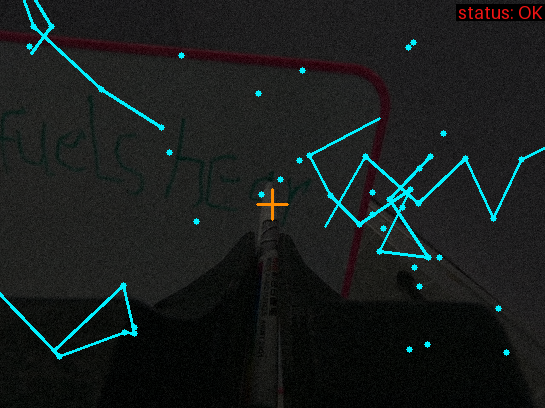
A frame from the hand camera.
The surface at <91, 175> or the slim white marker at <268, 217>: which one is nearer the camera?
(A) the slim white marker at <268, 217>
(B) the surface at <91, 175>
A
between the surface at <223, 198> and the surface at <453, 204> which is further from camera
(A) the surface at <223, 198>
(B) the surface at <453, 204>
B
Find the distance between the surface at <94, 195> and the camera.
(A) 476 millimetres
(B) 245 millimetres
B
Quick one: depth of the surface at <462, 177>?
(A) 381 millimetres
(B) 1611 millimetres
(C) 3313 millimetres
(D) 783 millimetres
A
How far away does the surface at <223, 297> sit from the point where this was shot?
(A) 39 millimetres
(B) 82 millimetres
B
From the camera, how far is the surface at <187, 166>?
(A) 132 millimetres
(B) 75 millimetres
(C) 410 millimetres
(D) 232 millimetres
D
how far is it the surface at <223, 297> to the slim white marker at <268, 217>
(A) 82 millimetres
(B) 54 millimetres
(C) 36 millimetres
A
